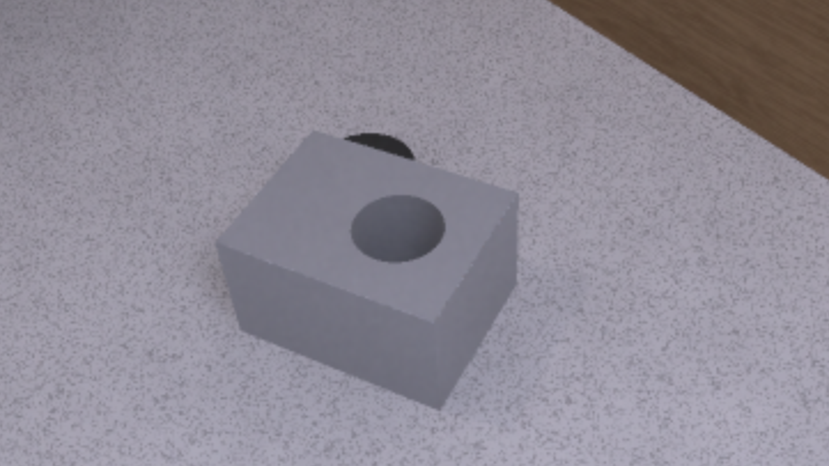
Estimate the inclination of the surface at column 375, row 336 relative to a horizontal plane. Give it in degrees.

90

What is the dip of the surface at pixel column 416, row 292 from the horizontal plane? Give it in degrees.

0

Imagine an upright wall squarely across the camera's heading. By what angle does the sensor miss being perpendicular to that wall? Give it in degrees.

45

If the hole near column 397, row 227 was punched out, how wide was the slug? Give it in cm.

4.9

